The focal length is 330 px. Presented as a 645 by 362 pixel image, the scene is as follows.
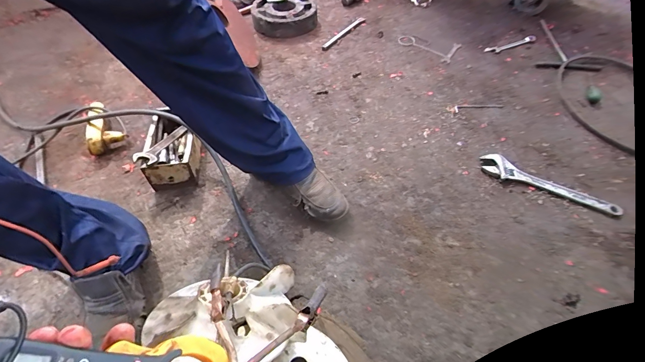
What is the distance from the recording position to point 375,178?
2.558 feet

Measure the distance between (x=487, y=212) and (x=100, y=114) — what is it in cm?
98.6

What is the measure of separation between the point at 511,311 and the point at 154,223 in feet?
2.374

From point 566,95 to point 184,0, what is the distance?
41.31 inches

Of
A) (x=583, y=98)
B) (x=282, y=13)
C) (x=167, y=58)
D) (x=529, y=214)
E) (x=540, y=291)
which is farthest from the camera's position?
(x=282, y=13)

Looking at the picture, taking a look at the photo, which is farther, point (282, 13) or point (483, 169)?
point (282, 13)

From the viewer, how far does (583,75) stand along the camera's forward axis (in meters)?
1.047

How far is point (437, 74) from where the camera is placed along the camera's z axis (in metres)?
1.032

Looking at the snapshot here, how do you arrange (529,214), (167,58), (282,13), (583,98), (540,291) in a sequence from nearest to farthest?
(167,58)
(540,291)
(529,214)
(583,98)
(282,13)

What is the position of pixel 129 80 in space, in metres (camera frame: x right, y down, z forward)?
(-0.613, -0.321, 1.051)

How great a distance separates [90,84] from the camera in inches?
40.92

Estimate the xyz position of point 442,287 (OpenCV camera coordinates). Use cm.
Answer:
(22.7, 20.1, 62.3)

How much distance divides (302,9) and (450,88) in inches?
25.06

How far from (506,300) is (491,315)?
0.046m

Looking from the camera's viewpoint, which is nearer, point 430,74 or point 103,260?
point 103,260

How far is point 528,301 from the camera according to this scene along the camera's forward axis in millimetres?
604

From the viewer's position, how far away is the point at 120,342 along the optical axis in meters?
0.249

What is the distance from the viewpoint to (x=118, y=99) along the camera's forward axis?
1004mm

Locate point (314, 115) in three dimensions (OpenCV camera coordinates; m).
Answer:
(-0.022, -0.185, 0.929)

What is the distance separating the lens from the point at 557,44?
117.9 centimetres

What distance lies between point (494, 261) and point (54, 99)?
1.265 metres

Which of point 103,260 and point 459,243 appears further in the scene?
point 459,243

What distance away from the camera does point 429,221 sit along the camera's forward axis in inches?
28.00
